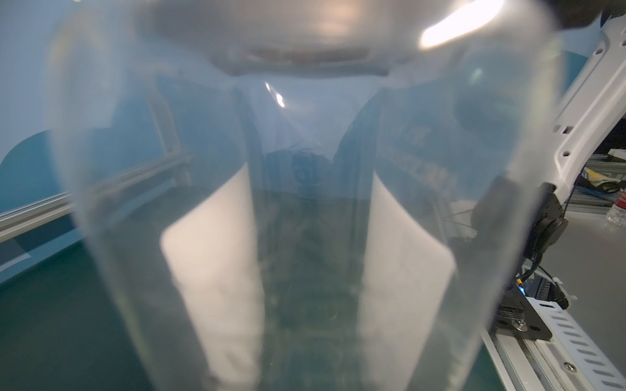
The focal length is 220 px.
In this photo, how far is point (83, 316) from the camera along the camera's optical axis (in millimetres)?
279

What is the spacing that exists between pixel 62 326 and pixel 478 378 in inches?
19.23

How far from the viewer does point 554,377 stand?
234 millimetres

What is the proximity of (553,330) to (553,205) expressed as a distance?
151 mm

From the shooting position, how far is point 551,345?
0.861ft

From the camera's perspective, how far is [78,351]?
244 millimetres

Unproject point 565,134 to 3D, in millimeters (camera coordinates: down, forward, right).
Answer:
(-87, 261, 305)

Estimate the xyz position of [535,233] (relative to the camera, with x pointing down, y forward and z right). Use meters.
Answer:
(0.024, 0.265, 0.274)

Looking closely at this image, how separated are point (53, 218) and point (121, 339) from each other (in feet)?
0.91

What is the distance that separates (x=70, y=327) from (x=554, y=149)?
0.62 m

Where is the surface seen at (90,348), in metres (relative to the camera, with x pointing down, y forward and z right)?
(0.144, 0.248, -0.249)

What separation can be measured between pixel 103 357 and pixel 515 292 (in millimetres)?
524

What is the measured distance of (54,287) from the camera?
316mm

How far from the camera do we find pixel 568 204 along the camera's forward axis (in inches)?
10.12

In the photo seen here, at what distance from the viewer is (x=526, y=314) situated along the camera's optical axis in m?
0.29

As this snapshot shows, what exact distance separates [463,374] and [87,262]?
1.814 ft

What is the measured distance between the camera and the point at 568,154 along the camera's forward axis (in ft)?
0.85

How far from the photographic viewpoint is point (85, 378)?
222 millimetres
